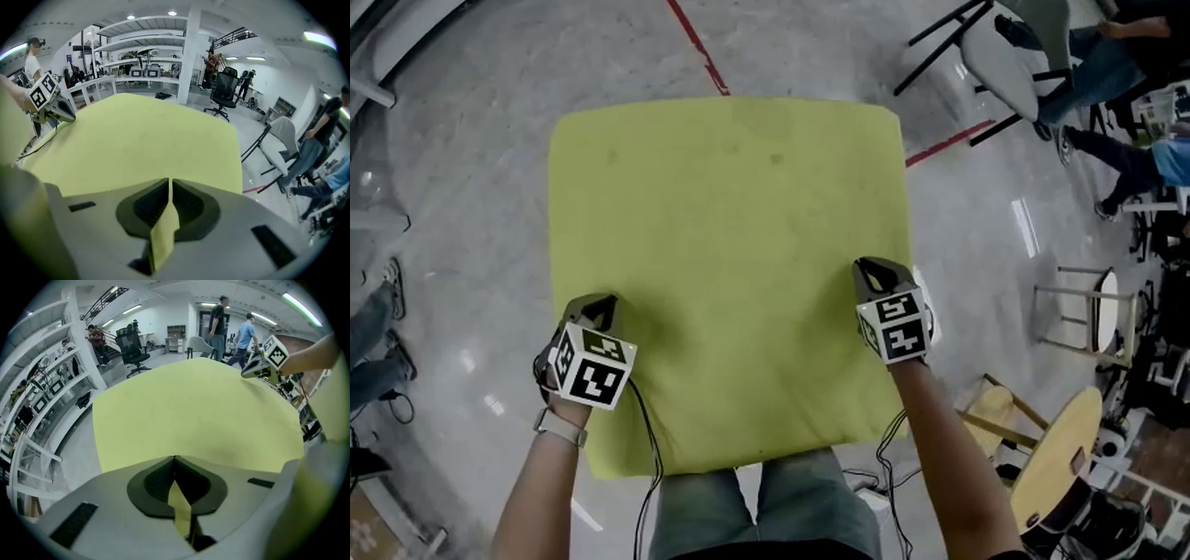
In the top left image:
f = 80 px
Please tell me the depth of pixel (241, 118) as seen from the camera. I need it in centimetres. Depth: 197.9 centimetres.
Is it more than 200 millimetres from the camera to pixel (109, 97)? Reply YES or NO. YES
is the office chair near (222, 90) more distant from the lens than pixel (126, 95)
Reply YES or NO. YES
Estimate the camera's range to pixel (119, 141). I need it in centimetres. Estimated at 16.7 centimetres.
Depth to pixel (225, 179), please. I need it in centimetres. Its depth is about 12.5 centimetres.
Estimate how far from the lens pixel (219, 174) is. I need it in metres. Pixel (219, 174) sits about 0.132 metres away.
